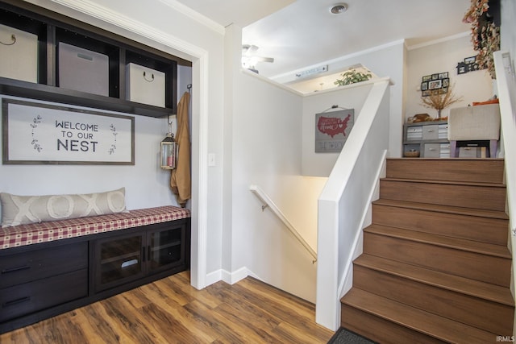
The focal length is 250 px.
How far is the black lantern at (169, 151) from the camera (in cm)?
267.6
